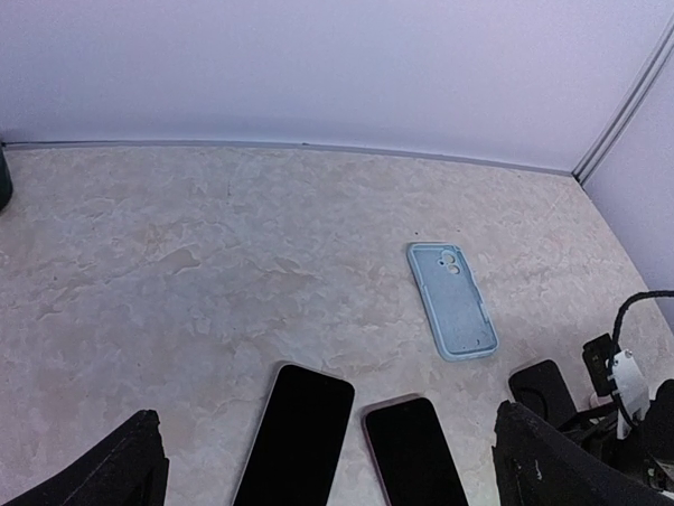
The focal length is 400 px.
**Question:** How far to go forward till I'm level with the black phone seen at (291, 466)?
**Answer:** Around 10.7 centimetres

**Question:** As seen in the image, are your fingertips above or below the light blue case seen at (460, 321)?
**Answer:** Below

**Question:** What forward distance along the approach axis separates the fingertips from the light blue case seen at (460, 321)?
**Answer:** Around 27.0 centimetres

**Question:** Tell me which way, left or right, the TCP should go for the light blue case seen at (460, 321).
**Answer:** Right

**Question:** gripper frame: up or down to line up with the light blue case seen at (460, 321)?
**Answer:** Down

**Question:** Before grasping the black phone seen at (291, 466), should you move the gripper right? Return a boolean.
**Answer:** False

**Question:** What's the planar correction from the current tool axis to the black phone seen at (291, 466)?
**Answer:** 2.6 centimetres left / 19.7 centimetres down

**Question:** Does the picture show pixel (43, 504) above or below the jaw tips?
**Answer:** Below

